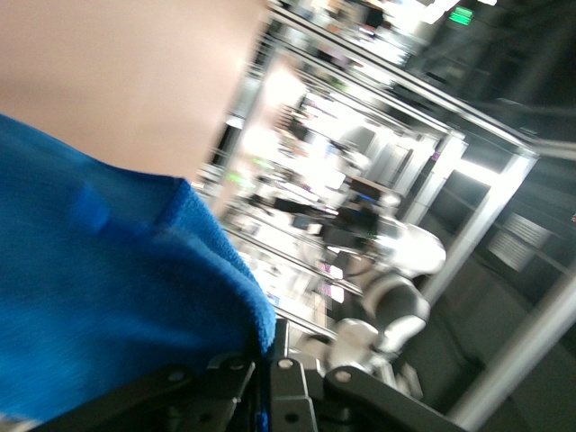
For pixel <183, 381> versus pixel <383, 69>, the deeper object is pixel <383, 69>.
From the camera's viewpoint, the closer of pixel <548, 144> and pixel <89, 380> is pixel <89, 380>.
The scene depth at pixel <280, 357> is 125 mm.
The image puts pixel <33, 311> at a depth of 153 mm.
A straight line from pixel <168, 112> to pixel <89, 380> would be 727 mm long.
